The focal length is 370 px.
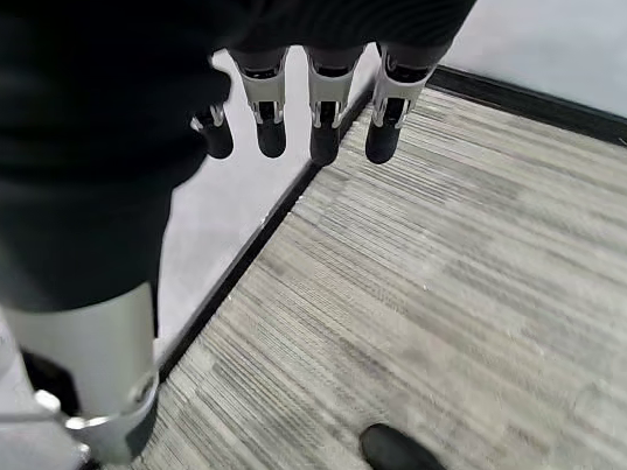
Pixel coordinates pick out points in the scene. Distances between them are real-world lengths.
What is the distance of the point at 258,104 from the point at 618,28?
0.62m

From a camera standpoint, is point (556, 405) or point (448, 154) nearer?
point (556, 405)

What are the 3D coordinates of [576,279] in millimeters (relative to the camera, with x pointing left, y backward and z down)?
(-397, -582, 68)

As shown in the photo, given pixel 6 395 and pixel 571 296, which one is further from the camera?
pixel 571 296

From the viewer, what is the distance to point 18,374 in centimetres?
45.2

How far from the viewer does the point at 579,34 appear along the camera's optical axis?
22.06 inches

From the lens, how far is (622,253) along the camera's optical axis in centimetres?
57.8

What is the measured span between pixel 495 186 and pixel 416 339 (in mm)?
309

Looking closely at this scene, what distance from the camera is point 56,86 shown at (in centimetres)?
3.9

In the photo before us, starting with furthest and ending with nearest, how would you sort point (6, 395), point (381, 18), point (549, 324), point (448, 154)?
1. point (448, 154)
2. point (549, 324)
3. point (6, 395)
4. point (381, 18)

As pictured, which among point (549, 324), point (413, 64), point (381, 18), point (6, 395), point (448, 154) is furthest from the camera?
point (448, 154)

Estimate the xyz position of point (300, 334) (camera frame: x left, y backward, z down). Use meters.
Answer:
(0.024, -0.663, 0.179)

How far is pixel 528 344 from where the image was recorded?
1.852 ft

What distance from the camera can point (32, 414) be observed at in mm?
497

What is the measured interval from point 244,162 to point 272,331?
12.23 inches

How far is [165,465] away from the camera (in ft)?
2.07

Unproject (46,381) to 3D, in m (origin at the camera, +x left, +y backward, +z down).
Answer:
(0.045, -0.059, 0.025)

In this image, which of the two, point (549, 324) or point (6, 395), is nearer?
point (6, 395)

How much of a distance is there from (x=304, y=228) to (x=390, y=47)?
0.65 m

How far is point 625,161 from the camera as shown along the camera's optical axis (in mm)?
629

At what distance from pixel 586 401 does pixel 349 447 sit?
0.34 meters

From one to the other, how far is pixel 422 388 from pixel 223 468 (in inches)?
13.88

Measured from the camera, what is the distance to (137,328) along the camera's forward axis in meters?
0.06
